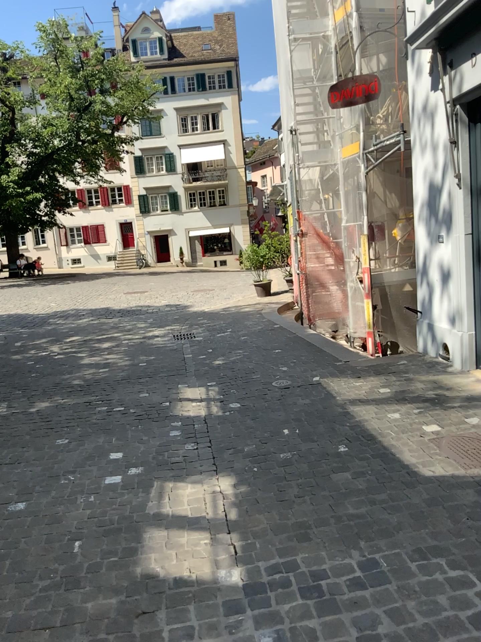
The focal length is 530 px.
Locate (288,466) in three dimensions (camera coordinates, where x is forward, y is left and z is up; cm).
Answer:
(341, -30, -94)

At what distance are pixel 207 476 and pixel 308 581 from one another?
1.24 meters

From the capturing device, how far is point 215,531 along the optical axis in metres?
2.73

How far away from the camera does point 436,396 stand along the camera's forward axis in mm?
4445

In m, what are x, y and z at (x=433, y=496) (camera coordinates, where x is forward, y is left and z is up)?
(2.82, -1.01, -0.93)

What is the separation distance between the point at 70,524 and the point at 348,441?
1.87 metres

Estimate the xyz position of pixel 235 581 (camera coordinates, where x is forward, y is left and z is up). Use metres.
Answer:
(2.32, 0.03, -1.14)

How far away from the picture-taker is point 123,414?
4.72 m

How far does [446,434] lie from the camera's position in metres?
3.63

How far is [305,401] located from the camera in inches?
183

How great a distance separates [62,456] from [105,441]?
0.35 m

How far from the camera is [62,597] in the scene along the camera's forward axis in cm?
229

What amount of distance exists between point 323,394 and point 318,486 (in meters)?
1.77

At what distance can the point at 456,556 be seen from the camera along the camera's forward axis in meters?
2.30

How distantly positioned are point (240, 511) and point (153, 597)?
767mm

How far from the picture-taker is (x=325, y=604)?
2.11 meters

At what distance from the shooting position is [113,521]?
2902mm
